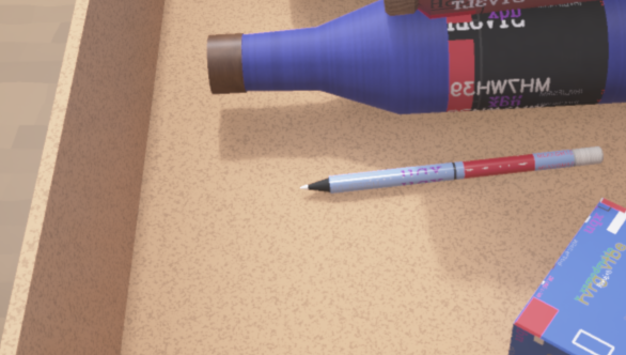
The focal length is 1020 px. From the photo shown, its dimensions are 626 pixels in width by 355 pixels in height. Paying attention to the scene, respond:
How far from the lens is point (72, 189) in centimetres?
37.1

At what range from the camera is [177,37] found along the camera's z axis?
1.876 ft

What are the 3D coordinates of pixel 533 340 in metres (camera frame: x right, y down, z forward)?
(0.087, 0.064, 0.402)

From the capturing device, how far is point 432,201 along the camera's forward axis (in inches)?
18.98

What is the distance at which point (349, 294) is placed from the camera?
1.475 feet

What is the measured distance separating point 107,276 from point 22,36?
0.221m

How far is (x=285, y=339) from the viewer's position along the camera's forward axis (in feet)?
1.431

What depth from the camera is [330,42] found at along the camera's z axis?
491 mm

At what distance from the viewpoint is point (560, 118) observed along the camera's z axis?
0.514 m

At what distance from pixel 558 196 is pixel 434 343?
0.334 feet

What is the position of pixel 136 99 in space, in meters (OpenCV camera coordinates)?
(-0.086, -0.038, 0.496)

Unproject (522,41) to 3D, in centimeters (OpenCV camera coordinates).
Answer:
(9.9, -6.4, 47.6)

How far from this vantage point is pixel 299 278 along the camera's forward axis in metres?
0.457

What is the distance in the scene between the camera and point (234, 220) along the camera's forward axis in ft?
1.579
